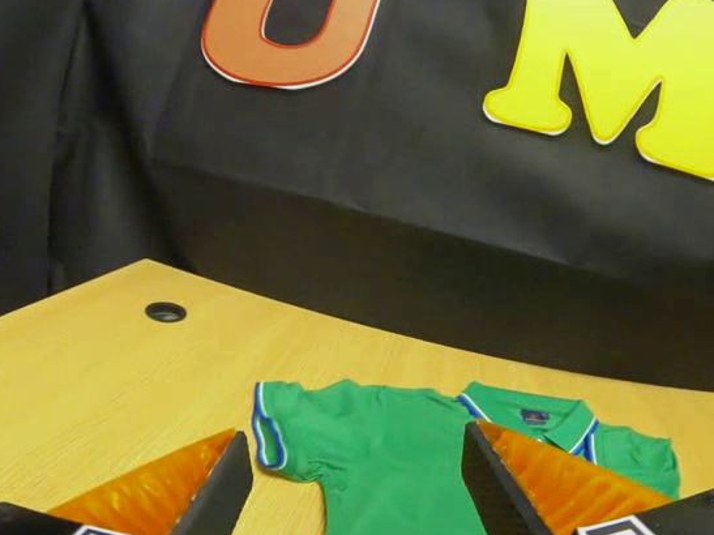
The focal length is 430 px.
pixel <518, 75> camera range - 45 cm
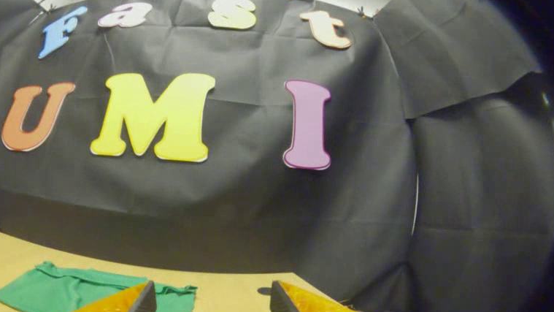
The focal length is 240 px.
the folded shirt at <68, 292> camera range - 24 cm
